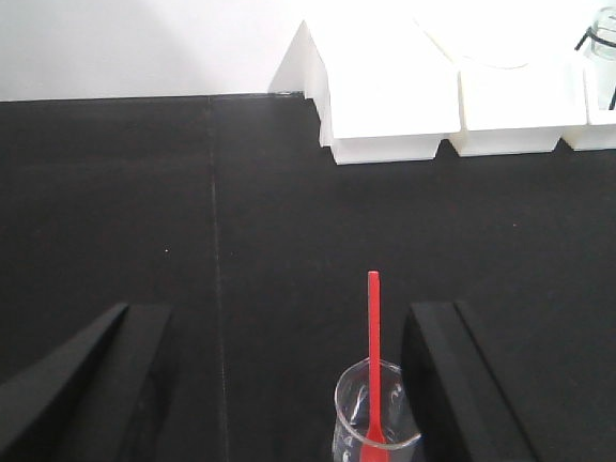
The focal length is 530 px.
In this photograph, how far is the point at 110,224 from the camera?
549 millimetres

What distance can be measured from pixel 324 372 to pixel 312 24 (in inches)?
19.37

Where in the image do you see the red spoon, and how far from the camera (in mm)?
(372, 366), 354 mm

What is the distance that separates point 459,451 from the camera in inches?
3.25

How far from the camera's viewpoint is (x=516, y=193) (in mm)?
625

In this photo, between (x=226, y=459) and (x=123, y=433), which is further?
(x=226, y=459)

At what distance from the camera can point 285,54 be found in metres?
0.762

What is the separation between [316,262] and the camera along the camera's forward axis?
0.522m

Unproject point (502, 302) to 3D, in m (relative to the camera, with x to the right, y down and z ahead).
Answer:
(0.178, 0.065, 0.494)

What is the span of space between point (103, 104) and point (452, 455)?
76.1 cm

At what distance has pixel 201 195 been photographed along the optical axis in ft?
1.949

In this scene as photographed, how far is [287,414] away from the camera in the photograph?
399mm

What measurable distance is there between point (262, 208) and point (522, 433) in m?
0.511

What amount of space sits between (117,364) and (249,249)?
441 mm

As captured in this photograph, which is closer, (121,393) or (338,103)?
(121,393)

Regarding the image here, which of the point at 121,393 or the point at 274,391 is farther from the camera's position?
the point at 274,391

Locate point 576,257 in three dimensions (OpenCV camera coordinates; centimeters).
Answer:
(27.1, 2.6, 54.6)

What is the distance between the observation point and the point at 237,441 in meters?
0.382
